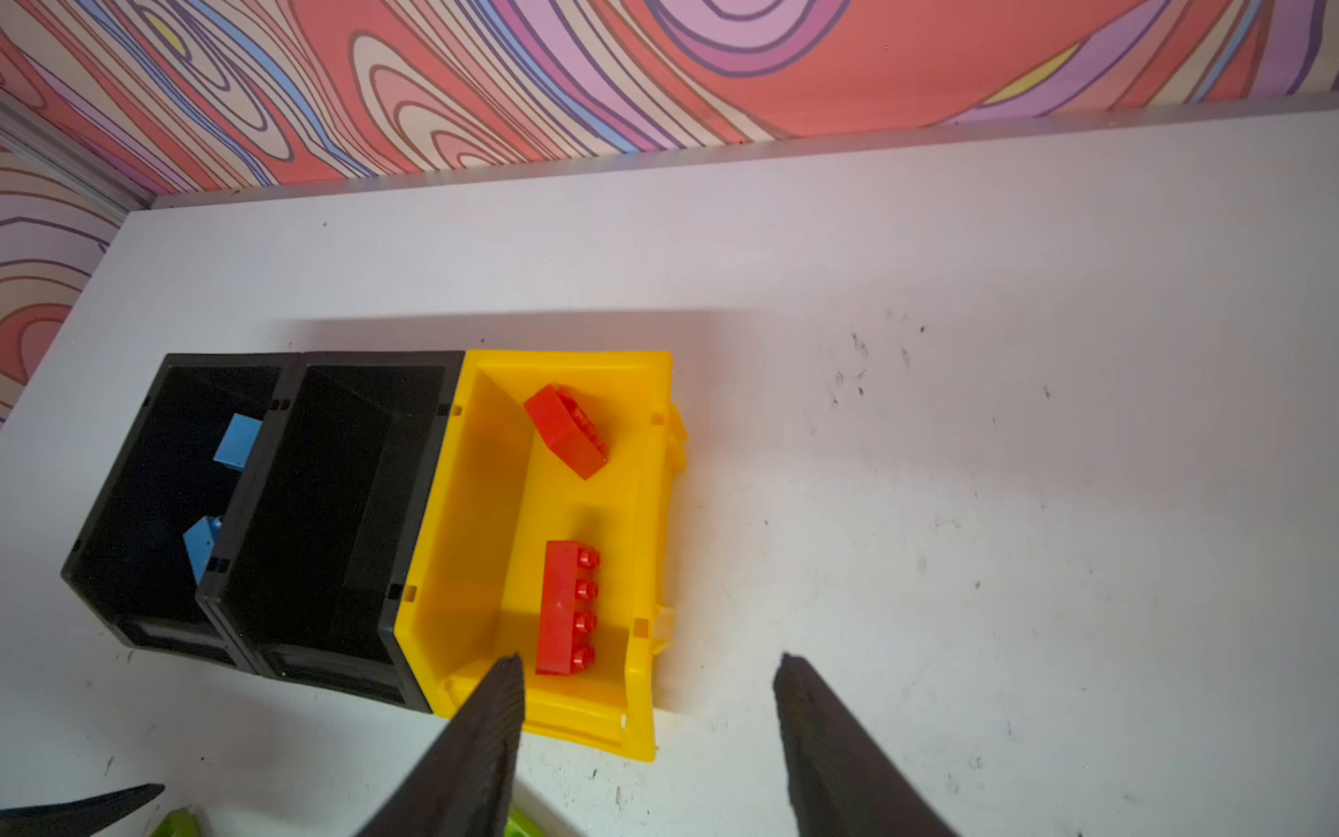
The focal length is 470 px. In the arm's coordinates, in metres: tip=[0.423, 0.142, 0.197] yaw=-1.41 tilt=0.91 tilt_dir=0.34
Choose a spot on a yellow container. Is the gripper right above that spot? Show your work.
Yellow container: at (509, 501)
Spot straight below the gripper: (716, 656)
Gap right in the picture ~ -0.120 m
Gap up in the picture ~ 0.083 m
Picture right, in the arm's axes = (cos(yaw), sin(yaw)) = (cos(-1.41), sin(-1.41)) = (0.160, -0.987)
Picture up, in the arm's axes = (-sin(yaw), cos(yaw)) = (0.987, 0.160)
Move = gap right * picture right + gap up * picture up = -0.120 * (0.160, -0.987) + 0.083 * (0.987, 0.160) = (0.063, 0.132) m
New position = tip + move = (0.423, 0.142) + (0.063, 0.132) = (0.486, 0.274) m
Length of the move = sqrt(0.063**2 + 0.132**2) = 0.146 m
Lined up (within 0.02 m)? 0.146 >= 0.02, so no
